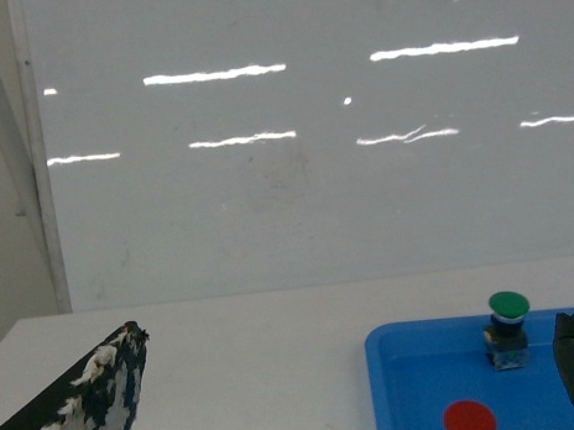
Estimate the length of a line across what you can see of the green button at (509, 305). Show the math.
Physical size ≈ 3.5 cm
Endpoints: (490, 305), (528, 305)
Apparent size = 528 − 490 = 38 px
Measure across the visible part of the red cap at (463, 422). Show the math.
Physical size ≈ 3.6 cm
Endpoints: (444, 422), (495, 422)
Apparent size = 495 − 444 = 51 px
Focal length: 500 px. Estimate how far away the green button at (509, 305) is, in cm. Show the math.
Depth = focal length × physical size ÷ apparent size = 500 × 3.5 ÷ 38 = 46.1 cm
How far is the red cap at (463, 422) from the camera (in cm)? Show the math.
Depth = focal length × physical size ÷ apparent size = 500 × 3.6 ÷ 51 = 35.3 cm
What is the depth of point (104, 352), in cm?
8.6
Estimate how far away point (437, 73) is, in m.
0.676
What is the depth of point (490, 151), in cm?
69.1
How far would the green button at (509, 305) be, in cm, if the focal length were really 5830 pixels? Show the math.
Depth = focal length × physical size ÷ apparent size = 5830 × 3.5 ÷ 38 = 537.0 cm
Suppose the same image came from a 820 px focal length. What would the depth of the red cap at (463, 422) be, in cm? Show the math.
Depth = focal length × physical size ÷ apparent size = 820 × 3.6 ÷ 51 = 57.9 cm
